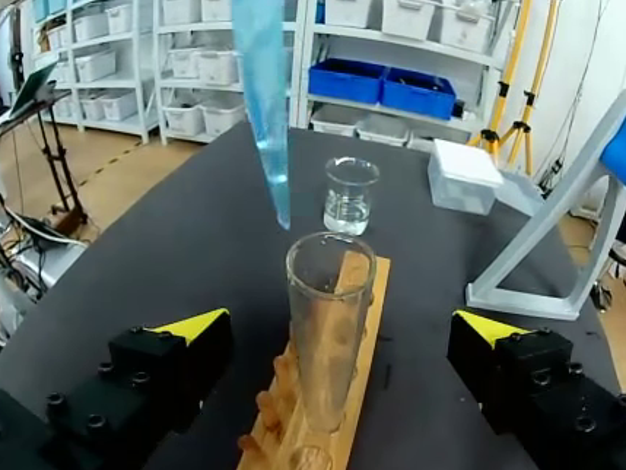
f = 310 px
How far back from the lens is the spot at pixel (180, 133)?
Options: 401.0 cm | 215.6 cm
215.6 cm
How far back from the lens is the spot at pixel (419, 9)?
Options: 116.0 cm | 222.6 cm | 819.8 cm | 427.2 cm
116.0 cm
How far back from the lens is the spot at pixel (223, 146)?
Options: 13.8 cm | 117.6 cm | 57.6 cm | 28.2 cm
57.6 cm
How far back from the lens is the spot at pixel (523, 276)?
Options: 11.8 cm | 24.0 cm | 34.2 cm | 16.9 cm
34.2 cm
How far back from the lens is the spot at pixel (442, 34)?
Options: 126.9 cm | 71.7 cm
126.9 cm
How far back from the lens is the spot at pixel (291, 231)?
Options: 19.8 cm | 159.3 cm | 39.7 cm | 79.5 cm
39.7 cm
